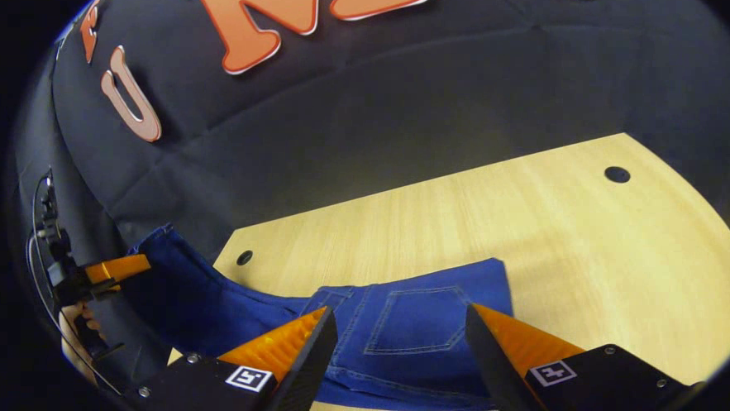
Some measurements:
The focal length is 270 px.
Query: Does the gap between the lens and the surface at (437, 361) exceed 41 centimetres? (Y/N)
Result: N
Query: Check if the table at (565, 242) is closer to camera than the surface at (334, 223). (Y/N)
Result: Y
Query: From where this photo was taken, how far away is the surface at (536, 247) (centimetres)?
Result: Looks like 30.7 centimetres.
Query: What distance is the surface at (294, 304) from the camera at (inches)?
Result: Depth: 15.2 inches.
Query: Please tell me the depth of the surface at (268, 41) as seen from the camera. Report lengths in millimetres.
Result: 339 millimetres, roughly.
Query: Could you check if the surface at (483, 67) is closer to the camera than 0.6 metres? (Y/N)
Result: Y
